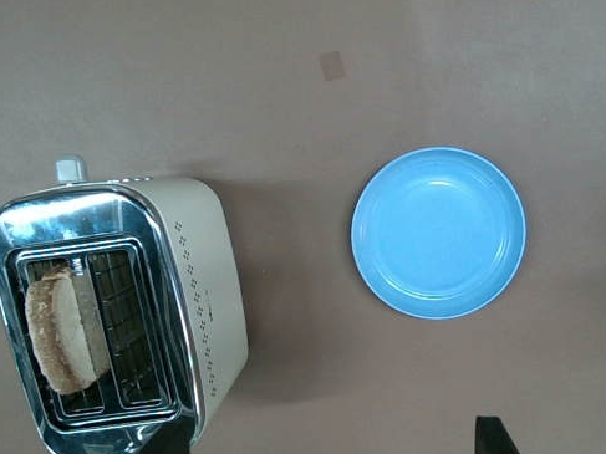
**Question:** Vertical offset of the blue plate at column 438, row 227 w.r.t. gripper axis, end-effector frame.
**Answer:** Around 1.9 inches up, I think.

**Question:** Am I supposed to move up or down in my camera frame to point at the toaster at column 147, row 239?
**Answer:** Should be up.

**Question:** How far should the hand move laterally to line up with the toaster at column 147, row 239?
**Answer:** Should be 6.6 inches to the left.

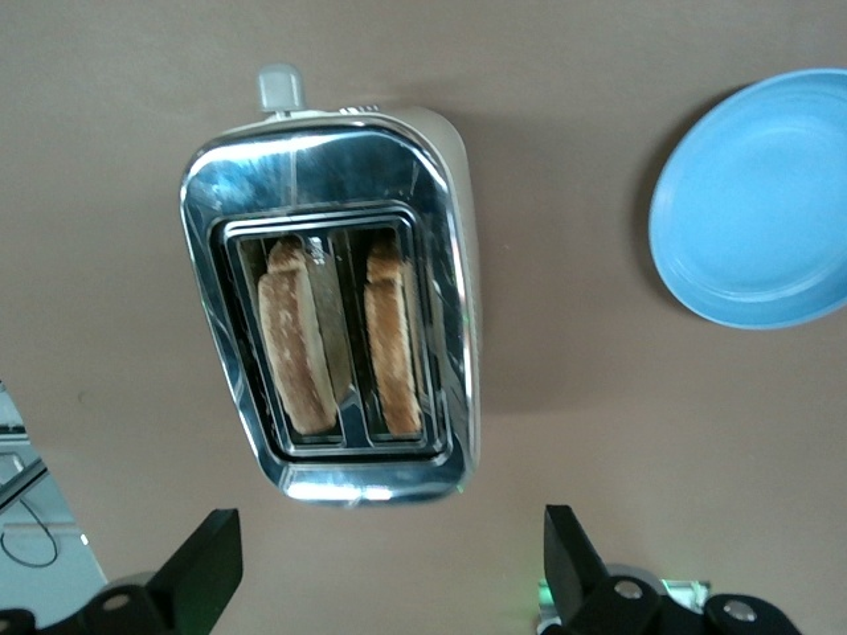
**Question:** Vertical offset of the toaster at column 327, row 221 w.r.t. gripper axis, end-effector frame.
**Answer:** Around 4.2 inches up, I think.

**Question:** Am I supposed to move up or down in my camera frame to point at the blue plate at column 748, row 212?
**Answer:** Should be up.

**Question:** How far should the hand move laterally to line up with the toaster at column 327, row 221?
**Answer:** Should be 1.6 inches to the left.

